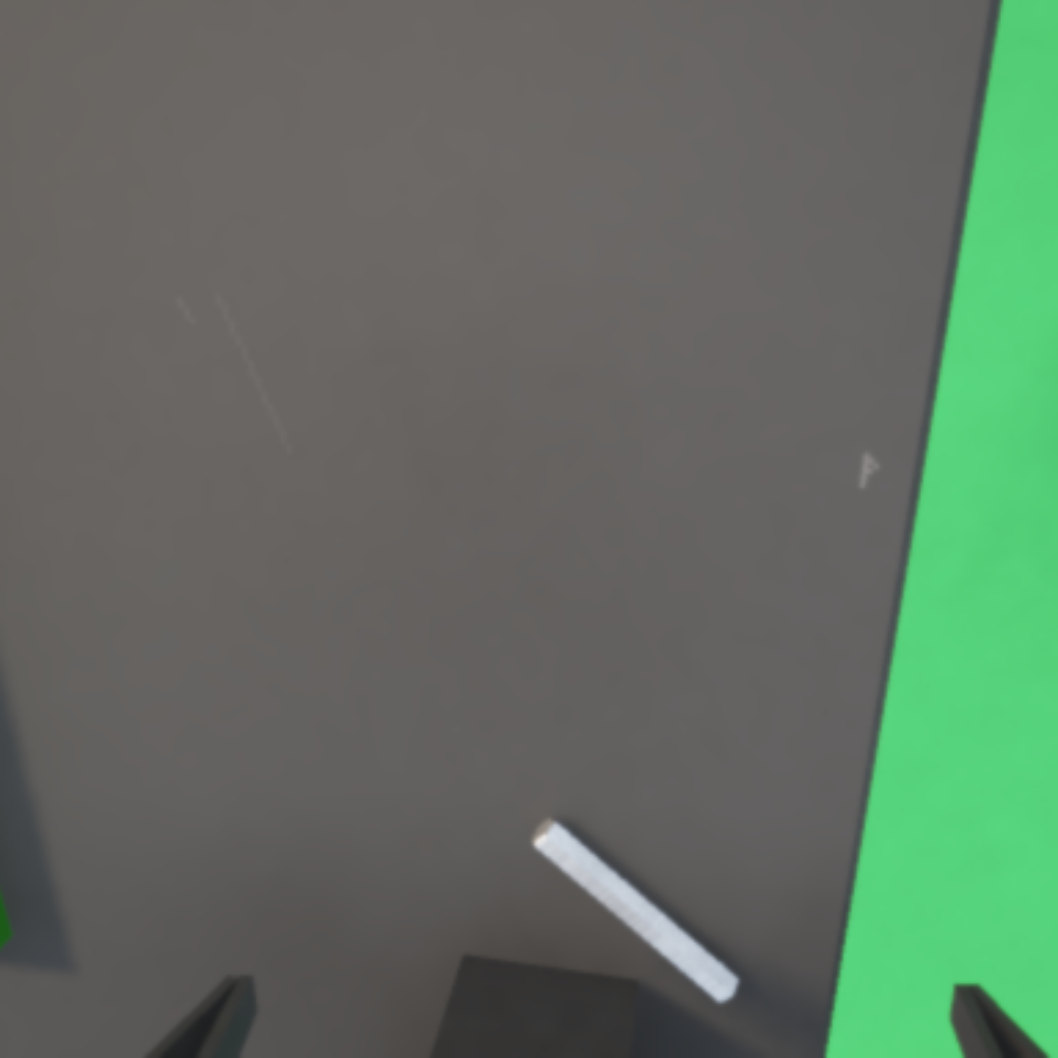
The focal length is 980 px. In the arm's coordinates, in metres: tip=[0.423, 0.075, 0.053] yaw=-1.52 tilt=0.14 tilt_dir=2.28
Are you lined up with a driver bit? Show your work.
Driver bit: at (635, 910)
Spot straight below the gripper: (636, 783)
Offset right in the picture ~ 0.001 m
Offset up in the picture ~ -0.025 m
Picture right, in the arm's axes = (cos(yaw), sin(yaw)) = (cos(-1.52), sin(-1.52)) = (0.051, -0.999)
Picture up, in the arm's axes = (-sin(yaw), cos(yaw)) = (0.999, 0.051)
Move = offset right * picture right + offset up * picture up = 0.001 * (0.051, -0.999) + (-0.025) * (0.999, 0.051) = (-0.025, -0.002) m
Target = tip + move = (0.423, 0.075) + (-0.025, -0.002) = (0.398, 0.073) m
Distance to move = sqrt((-0.025)**2 + (-0.002)**2) = 0.025 m
Lined up (within 0.02 m)? 0.025 >= 0.02, so no
